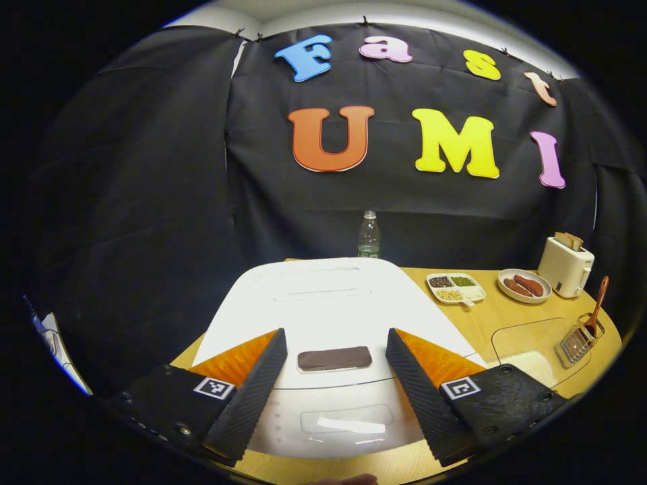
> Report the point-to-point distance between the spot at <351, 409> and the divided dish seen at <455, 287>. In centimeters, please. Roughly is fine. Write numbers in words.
fifty-one centimetres
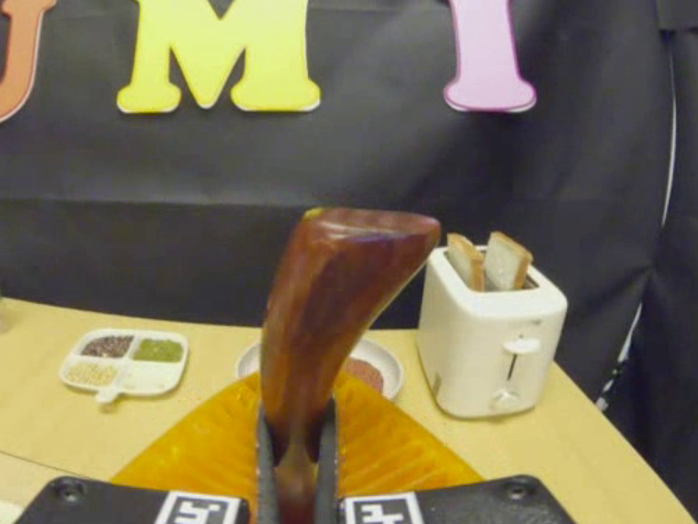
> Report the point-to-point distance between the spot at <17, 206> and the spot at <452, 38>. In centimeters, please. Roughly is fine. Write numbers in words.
eighty-eight centimetres
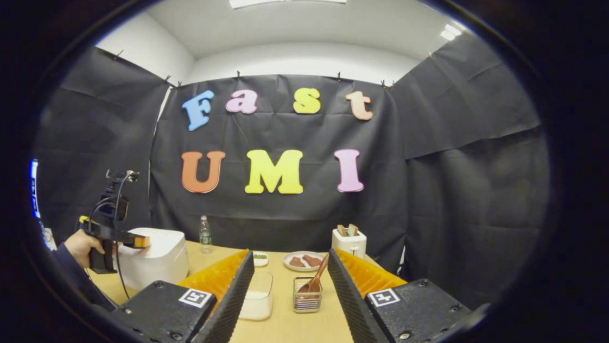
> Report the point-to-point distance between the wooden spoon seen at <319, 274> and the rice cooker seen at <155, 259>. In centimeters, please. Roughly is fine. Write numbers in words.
forty-five centimetres
